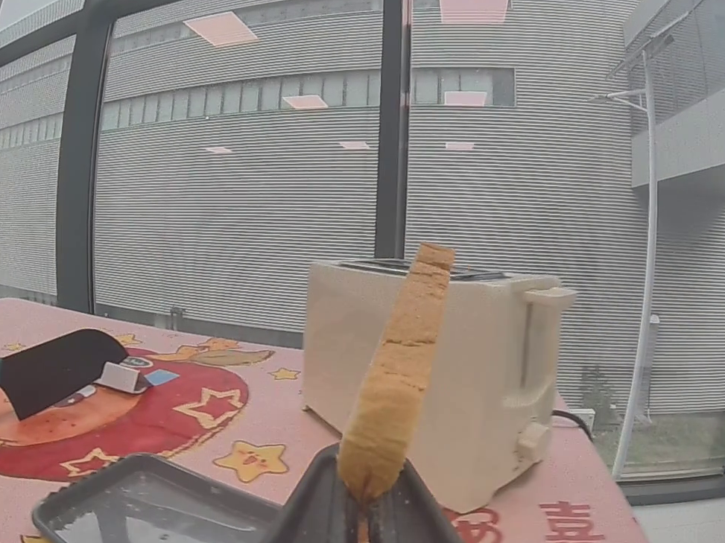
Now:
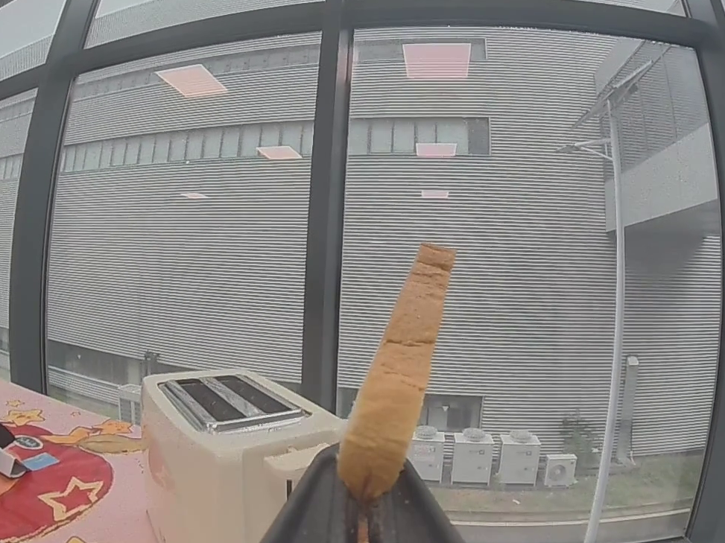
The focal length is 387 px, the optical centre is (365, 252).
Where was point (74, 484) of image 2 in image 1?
[209, 394]
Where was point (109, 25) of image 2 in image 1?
out of view
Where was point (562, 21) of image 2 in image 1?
out of view
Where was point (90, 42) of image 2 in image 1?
out of view
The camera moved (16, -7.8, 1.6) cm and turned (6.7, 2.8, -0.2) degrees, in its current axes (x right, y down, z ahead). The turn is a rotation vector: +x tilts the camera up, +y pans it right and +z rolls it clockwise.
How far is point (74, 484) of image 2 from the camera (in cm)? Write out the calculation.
Match in image 1: (209, 394)
Lens distortion: too large to triangulate
Depth ≈ 36.2 cm
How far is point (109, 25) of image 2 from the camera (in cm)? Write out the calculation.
Match in image 1: out of view, so can't triangulate
Depth ≈ 159.9 cm
